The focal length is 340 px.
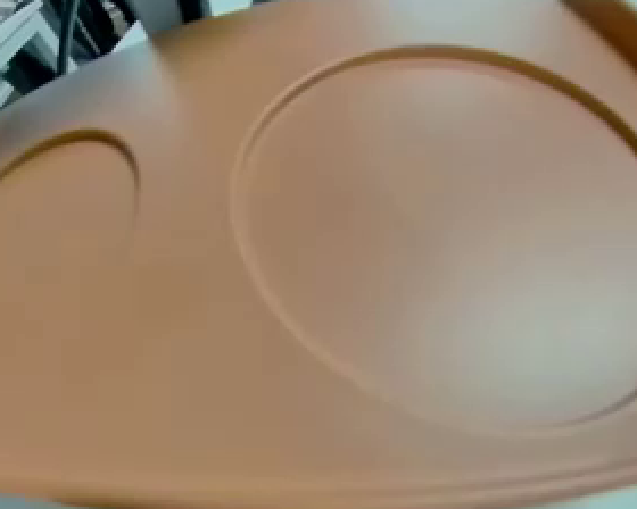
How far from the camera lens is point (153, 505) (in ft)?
0.108

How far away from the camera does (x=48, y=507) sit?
88mm

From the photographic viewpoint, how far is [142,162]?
0.300 ft

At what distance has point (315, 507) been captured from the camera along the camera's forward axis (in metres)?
0.040

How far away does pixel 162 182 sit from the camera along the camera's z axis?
2.74 inches
